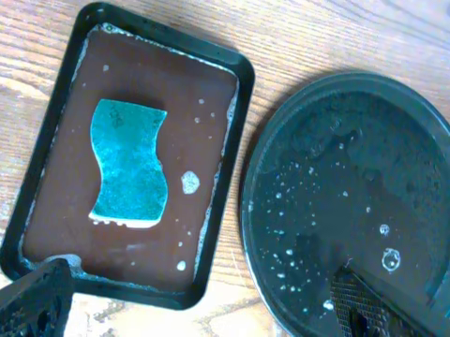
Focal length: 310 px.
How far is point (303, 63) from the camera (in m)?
0.39
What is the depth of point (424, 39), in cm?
45.2
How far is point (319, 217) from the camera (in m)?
0.38
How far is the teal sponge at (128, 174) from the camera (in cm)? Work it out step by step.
Real size ≈ 12.4 cm
Endpoints: (128, 102), (128, 227)
Size in the image = 227 − 102 = 125 px
Depth = focal length × real size ÷ size in the image = 310 × 12.4 ÷ 125 = 30.8 cm
